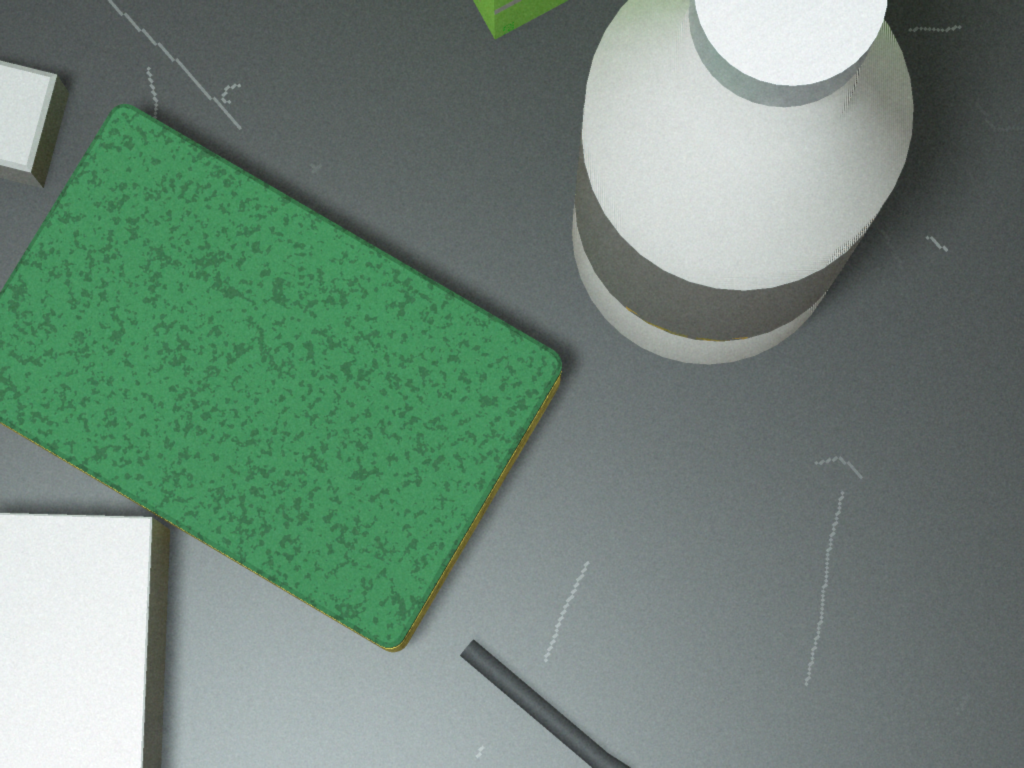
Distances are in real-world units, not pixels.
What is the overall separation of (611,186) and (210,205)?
137 millimetres

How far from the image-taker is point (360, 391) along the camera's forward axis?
71.3 cm

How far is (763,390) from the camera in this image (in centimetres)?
74.4

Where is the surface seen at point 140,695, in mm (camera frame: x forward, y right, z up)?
(699, -78, -65)

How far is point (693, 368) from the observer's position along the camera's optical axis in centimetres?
74.5

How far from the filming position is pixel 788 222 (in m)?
0.593

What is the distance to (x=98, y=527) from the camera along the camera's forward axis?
703mm

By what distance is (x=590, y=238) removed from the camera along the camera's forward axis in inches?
26.83

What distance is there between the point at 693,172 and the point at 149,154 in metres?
0.175

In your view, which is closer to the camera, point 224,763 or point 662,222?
point 662,222

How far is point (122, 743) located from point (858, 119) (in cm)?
22.0

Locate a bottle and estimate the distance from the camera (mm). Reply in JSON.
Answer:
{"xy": [733, 165], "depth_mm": 575}

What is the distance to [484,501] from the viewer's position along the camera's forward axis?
711 millimetres

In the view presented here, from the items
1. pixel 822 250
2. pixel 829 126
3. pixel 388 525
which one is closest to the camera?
pixel 829 126

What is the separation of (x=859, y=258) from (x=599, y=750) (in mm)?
124

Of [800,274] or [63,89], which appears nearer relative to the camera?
[800,274]

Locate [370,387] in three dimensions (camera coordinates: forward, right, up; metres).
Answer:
(0.713, -0.030, -0.001)

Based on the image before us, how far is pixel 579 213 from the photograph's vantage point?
2.260 ft
